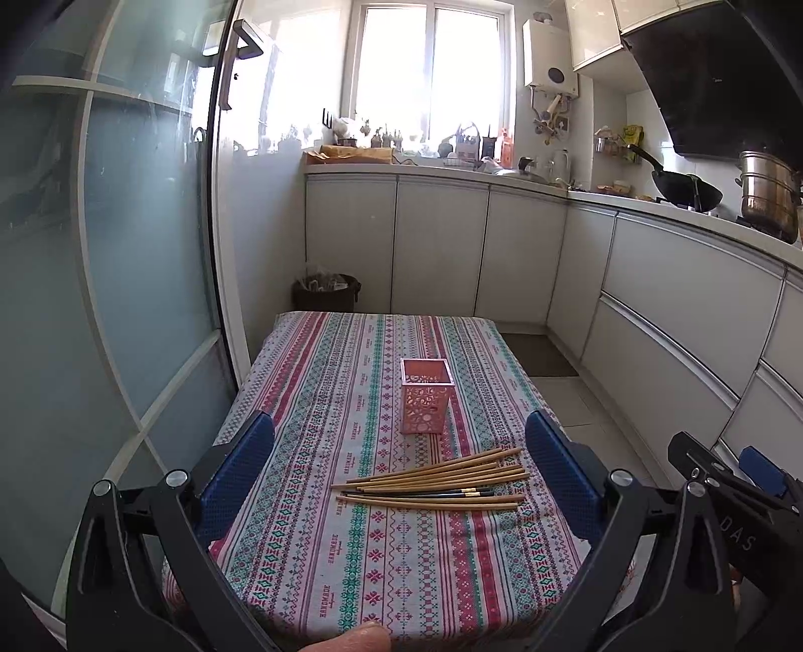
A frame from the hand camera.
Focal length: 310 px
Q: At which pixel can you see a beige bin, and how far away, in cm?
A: This photo doesn't show any beige bin.
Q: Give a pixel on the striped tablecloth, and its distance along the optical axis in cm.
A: (352, 552), 29.0 cm
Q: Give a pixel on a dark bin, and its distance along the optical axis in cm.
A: (326, 294), 116.8 cm
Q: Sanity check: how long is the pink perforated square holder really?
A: I'd guess 12.7 cm.
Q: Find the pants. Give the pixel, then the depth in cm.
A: I'd need a view that shows the pants, and this one doesn't.
